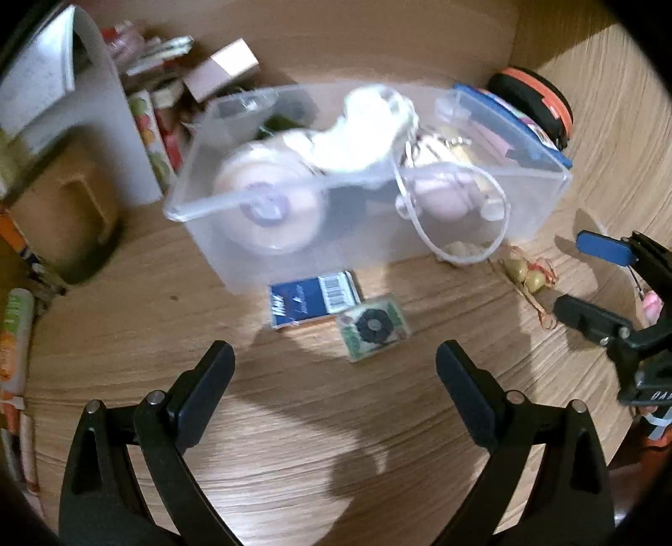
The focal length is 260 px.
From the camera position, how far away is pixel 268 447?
0.100 meters

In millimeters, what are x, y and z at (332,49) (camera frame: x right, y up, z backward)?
(-4, 281, -237)

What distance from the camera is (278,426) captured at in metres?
0.107

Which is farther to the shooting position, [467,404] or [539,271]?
[539,271]

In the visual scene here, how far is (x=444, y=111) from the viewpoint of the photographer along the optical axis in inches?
9.09

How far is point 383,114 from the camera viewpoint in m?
0.122

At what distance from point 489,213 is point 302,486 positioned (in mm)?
189

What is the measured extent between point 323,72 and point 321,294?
29.6 cm

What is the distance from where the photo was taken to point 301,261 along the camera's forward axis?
0.137 meters

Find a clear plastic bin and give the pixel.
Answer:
[293, 251]

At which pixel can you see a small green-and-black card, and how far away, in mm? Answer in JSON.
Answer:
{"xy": [373, 328], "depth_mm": 127}

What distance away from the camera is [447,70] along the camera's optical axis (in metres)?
0.286

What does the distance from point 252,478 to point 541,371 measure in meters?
0.180

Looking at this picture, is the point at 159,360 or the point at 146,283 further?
the point at 146,283

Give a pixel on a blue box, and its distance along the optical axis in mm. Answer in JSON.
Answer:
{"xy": [313, 300], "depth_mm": 140}

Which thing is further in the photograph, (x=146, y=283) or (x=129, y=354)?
(x=146, y=283)

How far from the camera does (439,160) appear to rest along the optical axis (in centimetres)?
13.9

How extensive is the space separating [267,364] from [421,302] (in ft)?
0.313

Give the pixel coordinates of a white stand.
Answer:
(105, 105)

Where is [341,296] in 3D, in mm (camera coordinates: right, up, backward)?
(3, -14, -143)

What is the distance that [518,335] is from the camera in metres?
0.135

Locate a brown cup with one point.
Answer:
(71,209)
